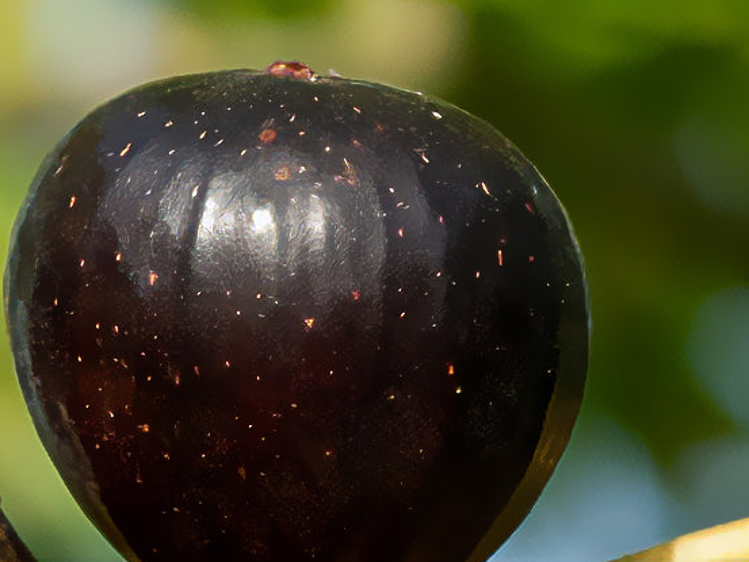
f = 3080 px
For my lab report, what is the width of the dark purple fig at (295, 344)?
4.6 cm
